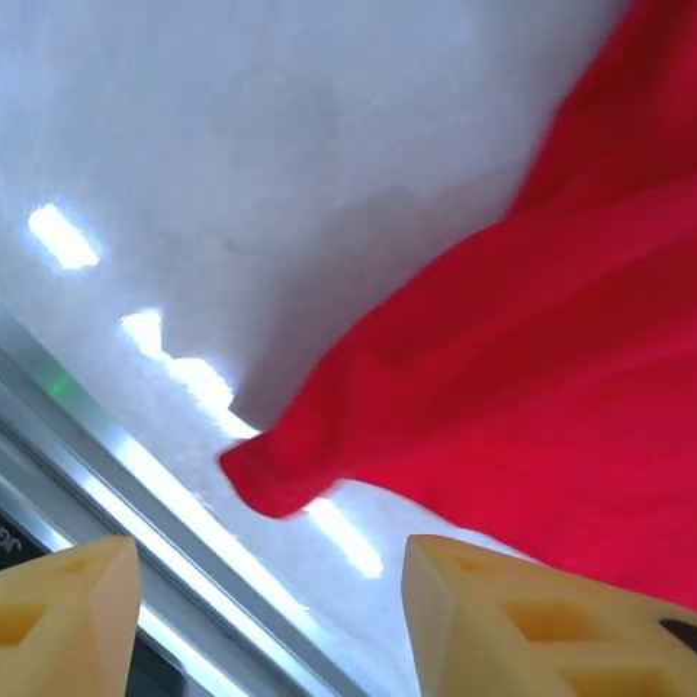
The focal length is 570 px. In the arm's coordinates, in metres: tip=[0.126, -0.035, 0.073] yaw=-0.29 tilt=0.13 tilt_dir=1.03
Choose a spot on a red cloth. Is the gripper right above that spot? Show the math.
Red cloth: at (565, 362)
Where the gripper would land: (260, 407)
Offset right in the image ≈ 0.071 m
Offset up in the image ≈ 0.018 m
Image right, in the arm's axes = (cos(yaw), sin(yaw)) = (cos(-0.29), sin(-0.29)) = (0.958, -0.286)
Image up, in the arm's axes = (-sin(yaw), cos(yaw)) = (0.286, 0.958)
Move = offset right · image right + offset up · image up = 0.071 · (0.958, -0.286) + 0.018 · (0.286, 0.958) = (0.073, -0.003) m
New position = tip + move = (0.126, -0.035) + (0.073, -0.003) = (0.199, -0.038) m
Length of the move = √(0.073² + (-0.003)²) = 0.073 m
Lined up (within 0.02 m)? 0.073 ≥ 0.02, so no
